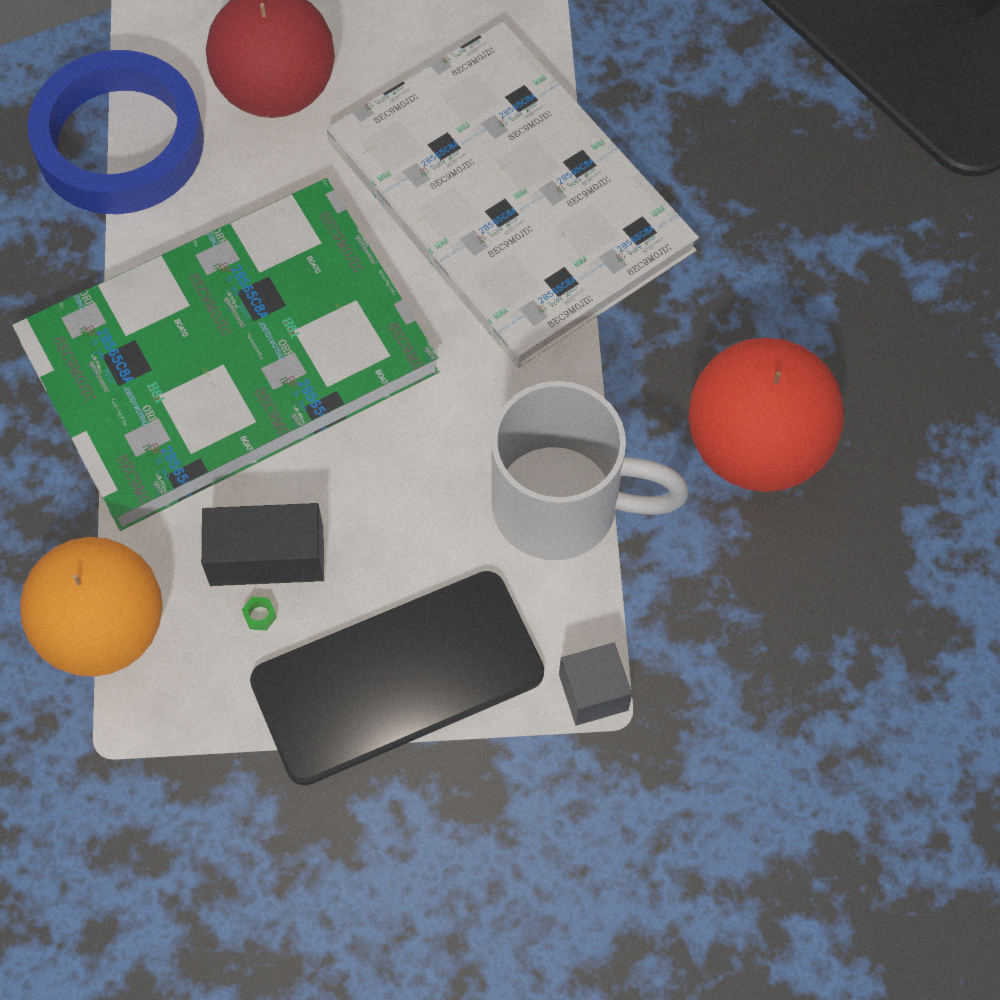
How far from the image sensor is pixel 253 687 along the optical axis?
101.1 centimetres

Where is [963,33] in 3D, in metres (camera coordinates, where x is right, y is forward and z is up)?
(0.287, 1.180, 0.289)

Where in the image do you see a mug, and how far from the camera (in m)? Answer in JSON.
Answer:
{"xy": [567, 461], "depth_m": 1.069}

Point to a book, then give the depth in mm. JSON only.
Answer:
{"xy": [511, 192], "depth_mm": 1126}

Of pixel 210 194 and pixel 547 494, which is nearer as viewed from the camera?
pixel 547 494

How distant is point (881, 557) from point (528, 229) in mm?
279

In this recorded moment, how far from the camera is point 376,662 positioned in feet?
3.33

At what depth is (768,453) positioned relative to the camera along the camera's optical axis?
100.7 cm

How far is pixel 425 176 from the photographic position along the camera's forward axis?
1.13 metres

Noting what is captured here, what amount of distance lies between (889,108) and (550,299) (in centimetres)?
24.9

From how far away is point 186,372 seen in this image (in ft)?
3.52

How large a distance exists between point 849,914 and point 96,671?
406 mm

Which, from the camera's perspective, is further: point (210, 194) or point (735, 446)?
point (210, 194)

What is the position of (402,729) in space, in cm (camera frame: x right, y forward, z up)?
(-5.1, 100.2, -12.0)

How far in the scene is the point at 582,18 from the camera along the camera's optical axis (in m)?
1.20

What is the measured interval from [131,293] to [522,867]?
1.298ft

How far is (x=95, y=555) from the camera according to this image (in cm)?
98.0

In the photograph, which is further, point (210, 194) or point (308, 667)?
point (210, 194)

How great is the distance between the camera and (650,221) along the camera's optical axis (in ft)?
3.67
